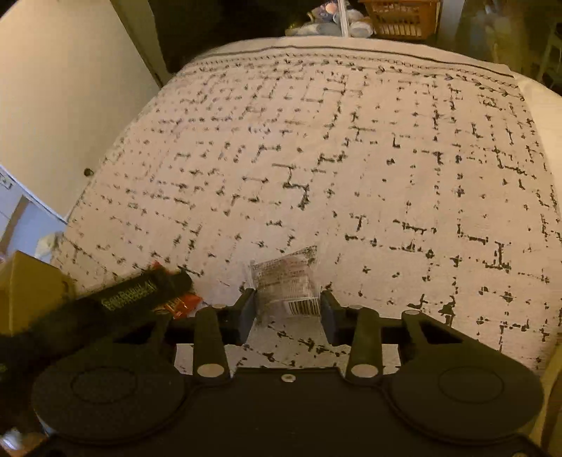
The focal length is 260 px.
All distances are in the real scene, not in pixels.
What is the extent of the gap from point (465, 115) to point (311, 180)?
179 mm

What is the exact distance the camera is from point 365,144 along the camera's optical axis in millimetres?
218

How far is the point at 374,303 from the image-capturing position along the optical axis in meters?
0.155

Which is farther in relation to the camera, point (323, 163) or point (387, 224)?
point (323, 163)

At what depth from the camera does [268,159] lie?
0.782ft

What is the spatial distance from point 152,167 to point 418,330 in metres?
0.314

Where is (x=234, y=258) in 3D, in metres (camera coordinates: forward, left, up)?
(0.202, 0.042, -0.021)

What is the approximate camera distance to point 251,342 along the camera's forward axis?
167 millimetres

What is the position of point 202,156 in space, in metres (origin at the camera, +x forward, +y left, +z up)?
(0.263, 0.092, 0.080)

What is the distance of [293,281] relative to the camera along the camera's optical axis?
0.433 ft

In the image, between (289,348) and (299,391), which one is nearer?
(299,391)

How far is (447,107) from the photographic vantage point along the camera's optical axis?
216 millimetres

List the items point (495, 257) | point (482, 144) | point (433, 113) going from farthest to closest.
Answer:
point (433, 113) → point (482, 144) → point (495, 257)

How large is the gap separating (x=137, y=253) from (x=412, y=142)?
0.281 metres

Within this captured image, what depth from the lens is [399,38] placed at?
0.328 m

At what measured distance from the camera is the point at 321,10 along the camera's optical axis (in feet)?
1.314

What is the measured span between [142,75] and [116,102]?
0.218 m

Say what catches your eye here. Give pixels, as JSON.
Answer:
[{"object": "crinkly clear packet", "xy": [286, 285]}]
